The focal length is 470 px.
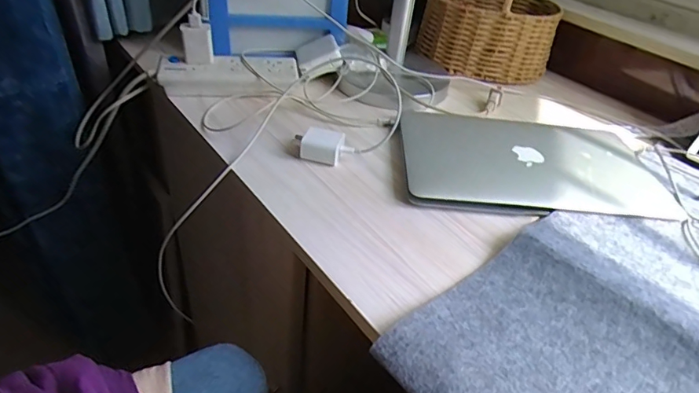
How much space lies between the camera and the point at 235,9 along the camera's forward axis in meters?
0.71

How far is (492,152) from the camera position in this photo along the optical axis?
0.56 m

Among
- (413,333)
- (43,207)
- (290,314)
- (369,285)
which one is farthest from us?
(43,207)

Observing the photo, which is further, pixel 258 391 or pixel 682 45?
pixel 682 45

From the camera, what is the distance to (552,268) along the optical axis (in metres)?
0.42

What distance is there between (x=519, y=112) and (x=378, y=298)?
1.446ft

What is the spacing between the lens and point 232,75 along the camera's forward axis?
655 mm

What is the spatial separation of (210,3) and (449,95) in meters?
0.38

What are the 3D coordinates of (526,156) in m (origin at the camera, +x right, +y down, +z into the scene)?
(0.212, -0.048, 0.559)

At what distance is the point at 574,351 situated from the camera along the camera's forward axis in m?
0.36

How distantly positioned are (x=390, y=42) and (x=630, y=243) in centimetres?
42.7

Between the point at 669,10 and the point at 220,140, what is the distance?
739mm

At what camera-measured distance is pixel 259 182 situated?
537mm

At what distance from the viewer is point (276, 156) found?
1.817 feet

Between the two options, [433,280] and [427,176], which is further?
[427,176]

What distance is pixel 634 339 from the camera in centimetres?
37.2

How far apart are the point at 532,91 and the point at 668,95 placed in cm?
24.6

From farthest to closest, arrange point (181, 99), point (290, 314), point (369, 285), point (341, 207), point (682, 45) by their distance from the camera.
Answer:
point (682, 45), point (181, 99), point (290, 314), point (341, 207), point (369, 285)

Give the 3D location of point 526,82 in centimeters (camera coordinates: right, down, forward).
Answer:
(29.8, -19.2, 78.7)

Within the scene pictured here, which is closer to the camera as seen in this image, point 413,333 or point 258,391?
point 413,333

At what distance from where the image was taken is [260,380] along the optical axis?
42.5 cm

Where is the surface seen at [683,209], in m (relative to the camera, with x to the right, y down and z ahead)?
(0.366, 0.014, 0.512)

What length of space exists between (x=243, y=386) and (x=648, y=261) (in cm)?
40.0
